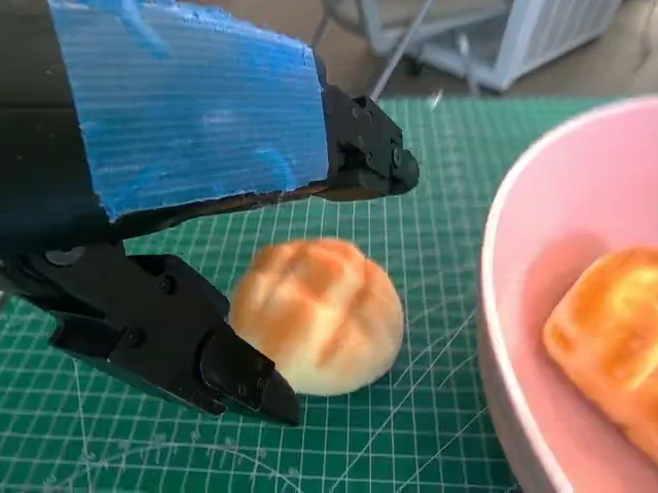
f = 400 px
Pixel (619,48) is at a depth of 1.434m.
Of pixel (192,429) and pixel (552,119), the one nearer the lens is pixel (192,429).
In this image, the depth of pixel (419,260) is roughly 0.227m.
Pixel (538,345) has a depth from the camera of 0.168m.
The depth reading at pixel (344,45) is 1.593m.
